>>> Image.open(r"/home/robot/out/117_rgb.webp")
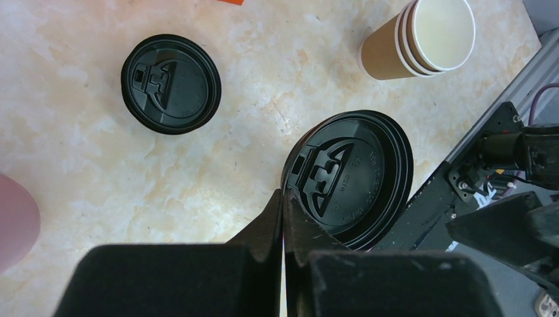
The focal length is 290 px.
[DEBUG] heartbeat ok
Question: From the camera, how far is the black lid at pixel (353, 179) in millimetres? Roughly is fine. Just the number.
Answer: 182

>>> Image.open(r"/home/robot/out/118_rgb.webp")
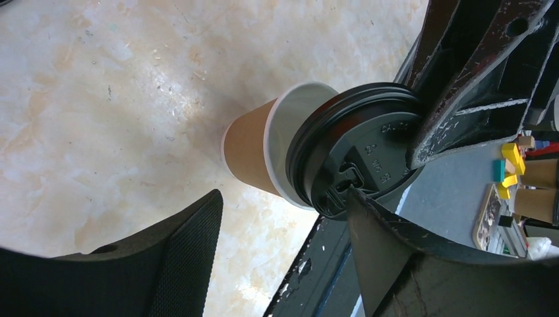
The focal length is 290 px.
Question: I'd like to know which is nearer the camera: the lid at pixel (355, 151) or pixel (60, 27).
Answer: lid at pixel (355, 151)

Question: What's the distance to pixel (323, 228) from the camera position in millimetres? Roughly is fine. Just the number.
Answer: 329

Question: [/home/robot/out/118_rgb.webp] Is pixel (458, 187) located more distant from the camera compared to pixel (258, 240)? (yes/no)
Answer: yes

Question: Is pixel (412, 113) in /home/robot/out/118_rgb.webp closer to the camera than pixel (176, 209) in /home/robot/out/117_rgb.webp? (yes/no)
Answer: yes

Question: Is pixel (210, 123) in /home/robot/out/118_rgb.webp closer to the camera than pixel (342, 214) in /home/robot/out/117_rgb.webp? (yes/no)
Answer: no

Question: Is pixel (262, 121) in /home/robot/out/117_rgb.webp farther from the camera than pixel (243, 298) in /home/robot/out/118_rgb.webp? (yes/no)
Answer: yes

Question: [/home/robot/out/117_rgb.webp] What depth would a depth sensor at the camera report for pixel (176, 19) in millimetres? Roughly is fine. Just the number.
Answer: 319

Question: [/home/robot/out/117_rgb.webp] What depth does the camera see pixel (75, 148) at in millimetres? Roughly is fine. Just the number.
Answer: 293

